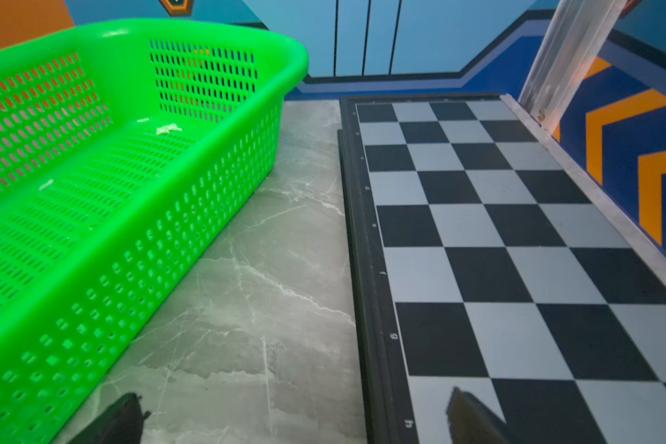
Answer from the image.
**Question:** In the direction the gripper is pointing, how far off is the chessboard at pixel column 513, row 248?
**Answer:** 10.2 centimetres

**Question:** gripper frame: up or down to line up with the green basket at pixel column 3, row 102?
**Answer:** up

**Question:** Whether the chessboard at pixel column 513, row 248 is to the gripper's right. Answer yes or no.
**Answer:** yes

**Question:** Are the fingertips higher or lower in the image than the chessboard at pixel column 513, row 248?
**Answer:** lower

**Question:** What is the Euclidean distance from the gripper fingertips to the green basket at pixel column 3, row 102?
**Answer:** 36.0 centimetres

